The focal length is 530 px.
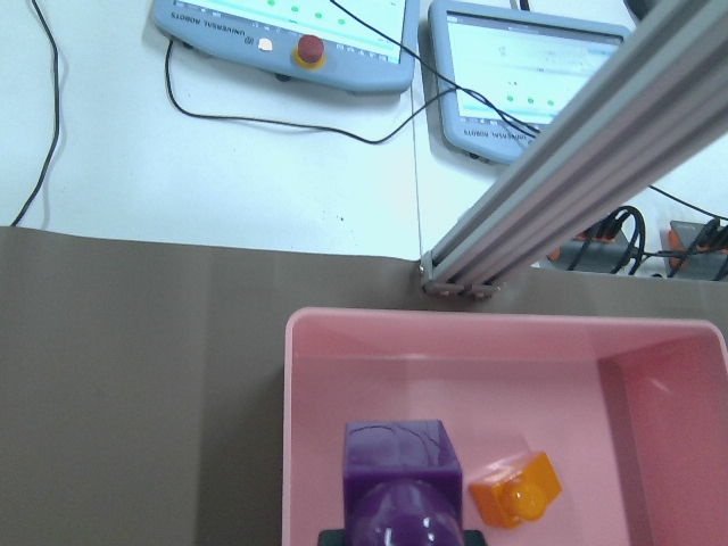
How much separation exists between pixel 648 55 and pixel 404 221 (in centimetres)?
39.3

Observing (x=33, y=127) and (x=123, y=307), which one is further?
(x=33, y=127)

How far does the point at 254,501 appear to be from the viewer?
374 mm

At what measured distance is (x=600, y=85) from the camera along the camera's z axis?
24.1cm

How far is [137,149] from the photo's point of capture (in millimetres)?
556

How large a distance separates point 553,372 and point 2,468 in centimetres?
42.1

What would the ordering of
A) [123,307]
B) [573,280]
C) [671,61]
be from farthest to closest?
[573,280]
[123,307]
[671,61]

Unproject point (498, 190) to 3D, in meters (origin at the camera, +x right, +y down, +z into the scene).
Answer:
(0.084, -0.054, 0.332)

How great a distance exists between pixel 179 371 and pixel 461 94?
1.502 ft

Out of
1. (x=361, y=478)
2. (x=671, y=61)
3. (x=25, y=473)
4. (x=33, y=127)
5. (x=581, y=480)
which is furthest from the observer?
(x=33, y=127)

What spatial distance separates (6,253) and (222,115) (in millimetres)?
280

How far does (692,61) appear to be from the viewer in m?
0.203

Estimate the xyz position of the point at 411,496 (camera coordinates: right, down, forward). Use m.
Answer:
(0.012, 0.055, 0.133)

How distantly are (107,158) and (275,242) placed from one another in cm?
19.2

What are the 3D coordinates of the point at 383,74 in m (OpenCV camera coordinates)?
(0.023, -0.237, 0.623)

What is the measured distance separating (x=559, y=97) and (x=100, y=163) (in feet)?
1.805

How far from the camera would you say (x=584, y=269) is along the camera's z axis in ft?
2.004

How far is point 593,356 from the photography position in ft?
1.519

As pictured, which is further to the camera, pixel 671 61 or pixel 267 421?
pixel 267 421

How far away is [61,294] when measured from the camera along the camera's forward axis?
39.2 cm

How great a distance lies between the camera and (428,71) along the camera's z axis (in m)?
0.674

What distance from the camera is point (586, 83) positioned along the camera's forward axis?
0.250 m

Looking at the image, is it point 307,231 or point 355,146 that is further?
point 355,146
